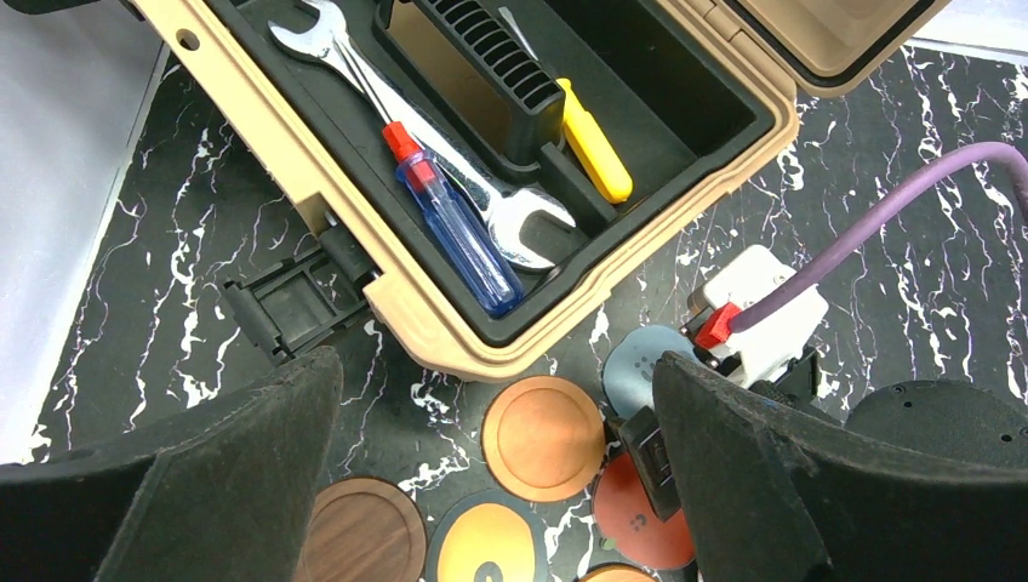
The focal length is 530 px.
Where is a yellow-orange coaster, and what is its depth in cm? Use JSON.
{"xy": [544, 423], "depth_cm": 38.2}
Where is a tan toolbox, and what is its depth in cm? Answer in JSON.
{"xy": [686, 69], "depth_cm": 29.8}
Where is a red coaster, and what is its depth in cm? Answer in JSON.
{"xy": [651, 540], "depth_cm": 37.1}
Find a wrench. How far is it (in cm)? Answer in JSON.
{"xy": [504, 211], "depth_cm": 28.7}
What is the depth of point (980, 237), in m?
0.49
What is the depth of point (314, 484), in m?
0.13
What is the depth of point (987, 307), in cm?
46.9
